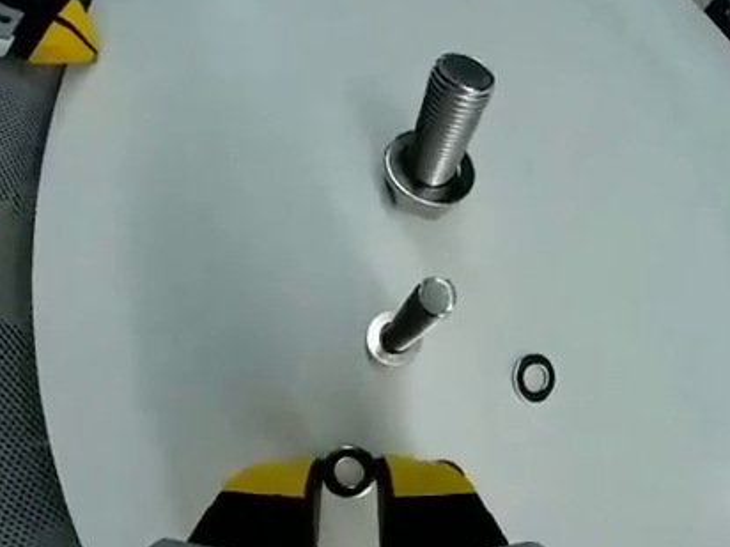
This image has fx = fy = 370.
(1) Depth comparison between the surface at (43, 362) and the surface at (486, 142): which is farther? Answer in a sentence.
Solution: That's the surface at (486, 142).
(2) the depth at the surface at (27, 181)? Answer in a sentence.
Solution: The surface at (27, 181) sits about 0.154 m away.
(3) Is the surface at (484, 100) in excess of 0.21 m from the lens? Reply YES or NO.
Solution: NO.
(4) The surface at (264, 131) vs the surface at (523, 450): is the first one farther from the camera? Reply YES or NO.
Solution: YES.
(5) What's the camera's distance to the surface at (128, 328)? Tell me briefly.
Solution: Estimated at 0.130 m.
